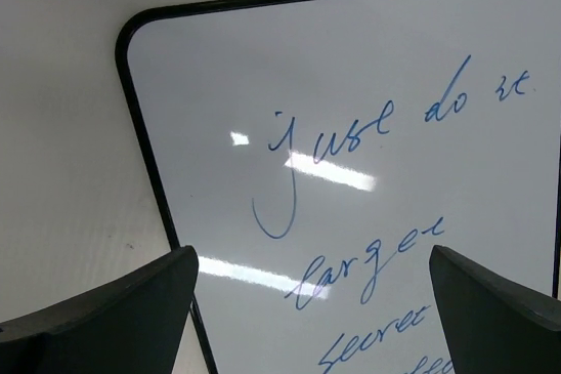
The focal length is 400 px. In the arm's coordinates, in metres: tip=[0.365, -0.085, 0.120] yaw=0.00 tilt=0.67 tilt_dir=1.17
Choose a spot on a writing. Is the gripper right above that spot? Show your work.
Writing: at (353, 345)
Where the gripper would land: (262, 190)
Offset right in the picture ≈ 0.064 m
Offset up in the picture ≈ -0.126 m
Picture right, in the arm's axes = (cos(yaw), sin(yaw)) = (cos(0.00), sin(0.00)) = (1.000, 0.000)
Picture up, in the arm's axes = (-sin(yaw), cos(yaw)) = (0.000, 1.000)
Move = offset right × picture right + offset up × picture up = 0.064 × (1.000, 0.000) + (-0.126) × (0.000, 1.000) = (0.064, -0.126) m
New position = tip + move = (0.365, -0.085) + (0.064, -0.126) = (0.429, -0.211) m
Length of the move = √(0.064² + (-0.126)²) = 0.141 m
Lined up (within 0.02 m)? 0.141 ≥ 0.02, so no
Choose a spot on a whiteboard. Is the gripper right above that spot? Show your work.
Whiteboard: at (331, 132)
Where the gripper would land: (262, 190)
Offset right in the picture ≈ 0.044 m
Offset up in the picture ≈ 0.034 m
Picture right, in the arm's axes = (cos(yaw), sin(yaw)) = (cos(0.00), sin(0.00)) = (1.000, 0.000)
Picture up, in the arm's axes = (-sin(yaw), cos(yaw)) = (0.000, 1.000)
Move = offset right × picture right + offset up × picture up = 0.044 × (1.000, 0.000) + 0.034 × (0.000, 1.000) = (0.044, 0.034) m
New position = tip + move = (0.365, -0.085) + (0.044, 0.034) = (0.409, -0.051) m
Length of the move = √(0.044² + 0.034²) = 0.056 m
Lined up (within 0.02 m)? 0.056 ≥ 0.02, so no
